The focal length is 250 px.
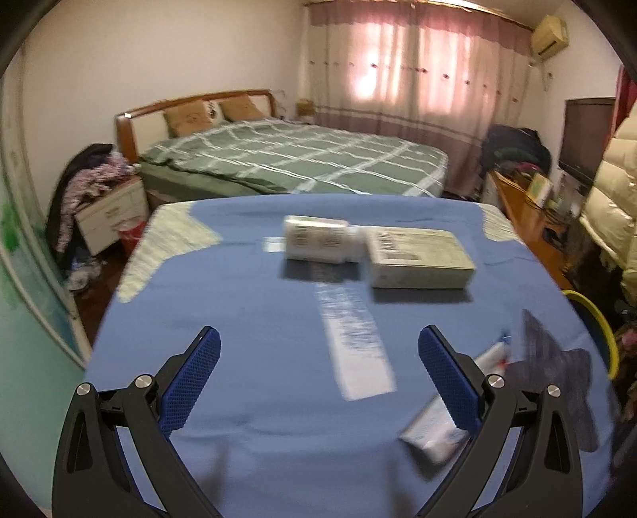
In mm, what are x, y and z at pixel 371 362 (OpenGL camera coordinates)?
(44, -79, -180)

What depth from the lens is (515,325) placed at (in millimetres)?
199

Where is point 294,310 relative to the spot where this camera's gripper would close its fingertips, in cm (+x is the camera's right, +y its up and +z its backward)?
(-1.9, -0.9, -8.9)

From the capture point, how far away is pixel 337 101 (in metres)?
2.77

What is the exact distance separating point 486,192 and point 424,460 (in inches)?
85.69

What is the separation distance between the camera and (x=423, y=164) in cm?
135.5

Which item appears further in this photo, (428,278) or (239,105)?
(239,105)

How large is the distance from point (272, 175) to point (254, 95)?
2.10 meters

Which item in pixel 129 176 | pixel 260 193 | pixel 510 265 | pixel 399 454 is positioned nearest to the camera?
pixel 399 454

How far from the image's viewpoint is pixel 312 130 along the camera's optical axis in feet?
7.06

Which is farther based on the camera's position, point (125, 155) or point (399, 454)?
point (125, 155)

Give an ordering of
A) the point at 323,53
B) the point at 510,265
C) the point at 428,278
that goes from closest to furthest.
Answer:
the point at 428,278 < the point at 510,265 < the point at 323,53

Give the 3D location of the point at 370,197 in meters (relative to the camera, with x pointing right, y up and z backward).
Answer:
(0.084, 0.102, -0.365)

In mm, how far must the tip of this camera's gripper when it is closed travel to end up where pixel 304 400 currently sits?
68

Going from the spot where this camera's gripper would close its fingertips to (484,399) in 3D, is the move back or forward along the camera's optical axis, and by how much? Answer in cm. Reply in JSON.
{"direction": "back", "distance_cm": 7.4}

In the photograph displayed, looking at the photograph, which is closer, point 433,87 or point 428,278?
point 428,278

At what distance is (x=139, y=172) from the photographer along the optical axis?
1.44 metres

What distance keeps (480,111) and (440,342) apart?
3.10 meters

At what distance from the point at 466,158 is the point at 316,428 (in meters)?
3.04

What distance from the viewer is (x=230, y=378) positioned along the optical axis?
163mm

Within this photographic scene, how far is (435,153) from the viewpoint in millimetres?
1707

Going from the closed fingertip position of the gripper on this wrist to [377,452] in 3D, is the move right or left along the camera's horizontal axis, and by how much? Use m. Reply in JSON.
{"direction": "right", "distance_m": 0.041}

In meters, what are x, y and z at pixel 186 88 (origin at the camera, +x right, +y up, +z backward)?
(-1.242, 1.662, -1.653)

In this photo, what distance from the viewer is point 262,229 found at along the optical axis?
1.038 ft

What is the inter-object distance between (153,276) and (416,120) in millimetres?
3100

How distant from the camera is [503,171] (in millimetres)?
1560

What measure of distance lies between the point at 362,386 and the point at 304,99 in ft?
12.25
